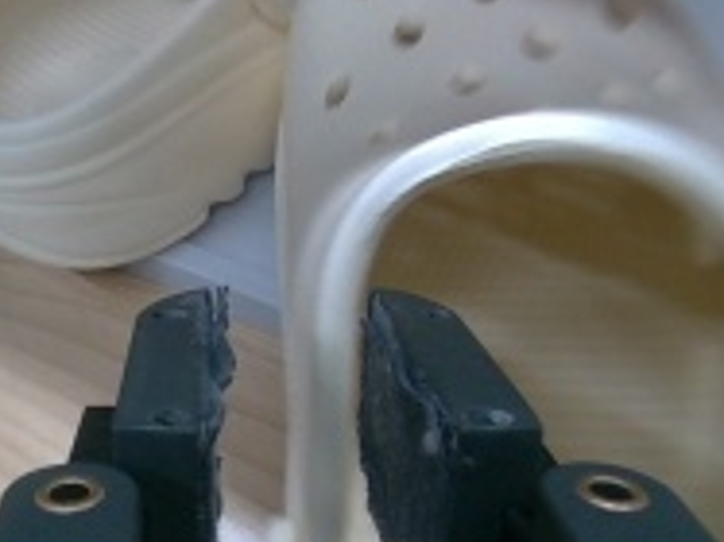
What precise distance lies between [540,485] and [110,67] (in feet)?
0.679

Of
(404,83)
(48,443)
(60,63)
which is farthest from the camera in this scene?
(60,63)

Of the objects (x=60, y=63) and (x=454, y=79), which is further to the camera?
(x=60, y=63)

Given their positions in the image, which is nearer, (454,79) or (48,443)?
(454,79)

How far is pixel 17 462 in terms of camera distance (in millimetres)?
206

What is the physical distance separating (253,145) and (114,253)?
0.158 feet

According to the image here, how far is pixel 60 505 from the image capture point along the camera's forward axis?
6.5 centimetres

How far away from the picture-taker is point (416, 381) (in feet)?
0.277

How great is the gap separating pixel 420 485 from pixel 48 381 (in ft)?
0.556

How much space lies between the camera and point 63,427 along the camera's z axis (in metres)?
0.213

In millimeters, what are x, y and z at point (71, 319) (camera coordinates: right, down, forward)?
(-85, 14, 236)

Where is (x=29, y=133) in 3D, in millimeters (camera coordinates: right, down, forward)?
(-79, -33, 191)

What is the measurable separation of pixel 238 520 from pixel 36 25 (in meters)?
0.153

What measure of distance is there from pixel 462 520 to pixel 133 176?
0.155m

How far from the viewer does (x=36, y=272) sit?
0.247 metres

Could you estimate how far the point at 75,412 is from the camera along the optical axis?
21.6 cm

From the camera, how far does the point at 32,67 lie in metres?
0.236

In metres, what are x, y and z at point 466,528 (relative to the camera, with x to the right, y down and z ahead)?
(0.009, 0.023, 0.075)

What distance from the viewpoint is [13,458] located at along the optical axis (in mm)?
207

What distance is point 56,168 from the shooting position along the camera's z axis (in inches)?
7.76

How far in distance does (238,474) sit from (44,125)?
9.6 centimetres

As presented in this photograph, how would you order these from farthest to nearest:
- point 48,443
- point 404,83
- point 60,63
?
1. point 60,63
2. point 48,443
3. point 404,83
